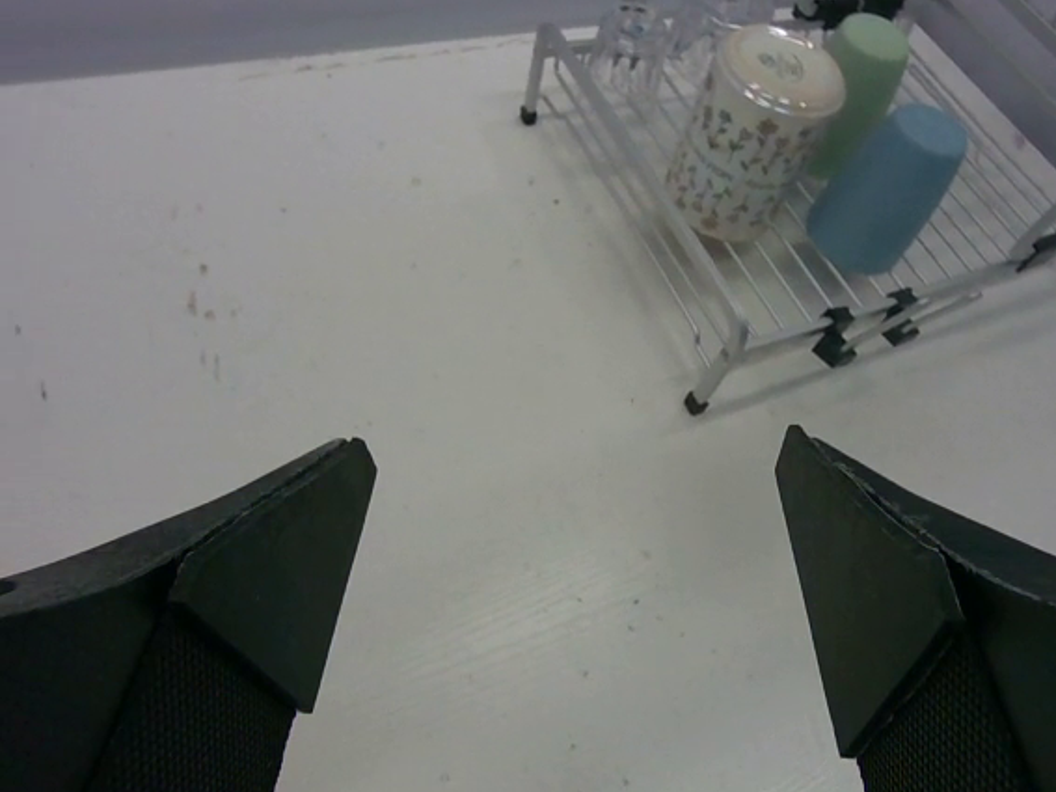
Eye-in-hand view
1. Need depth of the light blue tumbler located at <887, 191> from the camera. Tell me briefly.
Maybe 49 centimeters.
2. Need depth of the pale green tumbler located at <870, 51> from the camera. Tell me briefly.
Maybe 51 centimeters.
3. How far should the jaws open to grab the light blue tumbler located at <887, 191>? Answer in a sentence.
I'd estimate 7 centimeters.
